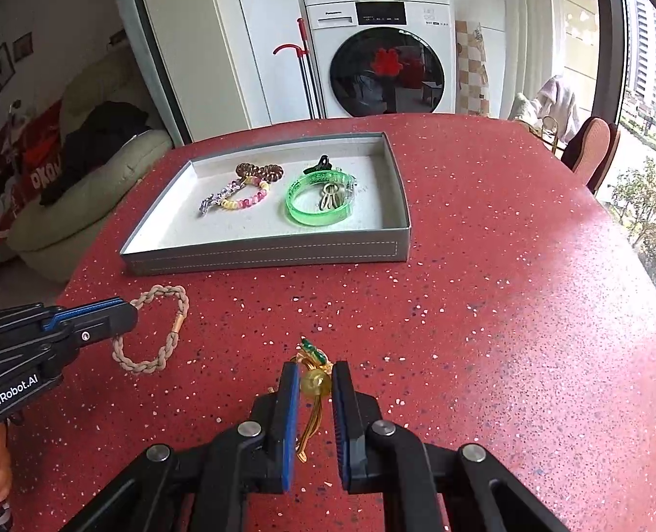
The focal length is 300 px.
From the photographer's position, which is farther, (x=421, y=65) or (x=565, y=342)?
(x=421, y=65)

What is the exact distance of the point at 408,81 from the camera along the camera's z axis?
1.08 m

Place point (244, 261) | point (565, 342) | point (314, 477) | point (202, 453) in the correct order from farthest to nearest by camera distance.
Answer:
point (244, 261), point (565, 342), point (314, 477), point (202, 453)

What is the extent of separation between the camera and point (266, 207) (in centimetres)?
32.6

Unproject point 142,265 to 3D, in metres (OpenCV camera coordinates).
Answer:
(-0.195, -0.005, 0.272)

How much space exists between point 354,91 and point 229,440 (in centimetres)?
136.8

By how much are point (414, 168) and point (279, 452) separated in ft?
1.21

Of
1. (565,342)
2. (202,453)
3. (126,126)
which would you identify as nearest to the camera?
(202,453)

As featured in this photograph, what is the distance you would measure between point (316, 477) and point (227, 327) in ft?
0.44

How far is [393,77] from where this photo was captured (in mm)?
1082

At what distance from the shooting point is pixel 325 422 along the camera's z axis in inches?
6.54

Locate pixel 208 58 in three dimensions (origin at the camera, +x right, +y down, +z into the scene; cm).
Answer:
(-40.5, -75.3, 80.9)

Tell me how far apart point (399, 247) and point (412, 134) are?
298 mm

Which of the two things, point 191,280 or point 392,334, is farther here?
point 191,280

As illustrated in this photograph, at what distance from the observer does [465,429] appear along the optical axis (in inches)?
5.87

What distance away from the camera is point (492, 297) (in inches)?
8.41

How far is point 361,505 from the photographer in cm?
12.7

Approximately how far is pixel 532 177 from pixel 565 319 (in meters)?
0.24

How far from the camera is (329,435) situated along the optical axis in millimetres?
160

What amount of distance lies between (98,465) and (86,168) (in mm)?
1280

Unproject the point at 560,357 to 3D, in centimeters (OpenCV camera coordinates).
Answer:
(17.7, 6.3, 16.7)

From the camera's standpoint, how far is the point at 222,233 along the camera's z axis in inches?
12.09
